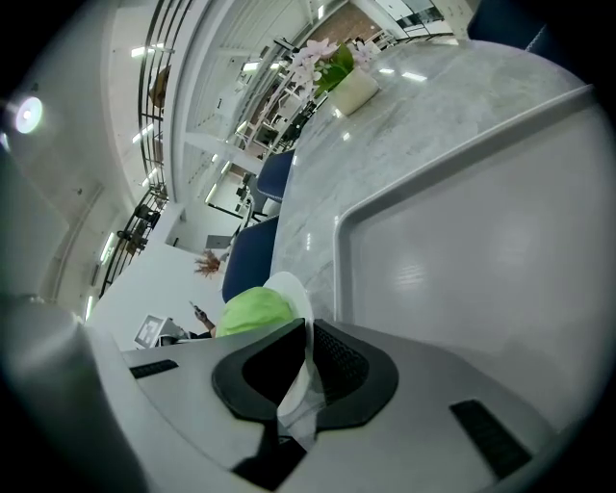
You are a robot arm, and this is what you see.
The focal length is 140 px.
Checking: how far is the point at [191, 157] from my camera right now, in cm?
=> 273.4
Is the point at [382, 196] in excess of 8 cm from the lens?
=> yes
Which of the point at [408, 243] and the point at [184, 235] is at the greater distance from the camera?
=> point at [184, 235]
How far into the scene is the point at [421, 331], counting from the camera, in cm?
=> 7.6
Which has more distance from the camera: the point at [385, 214] or the point at [442, 255]?
=> point at [385, 214]
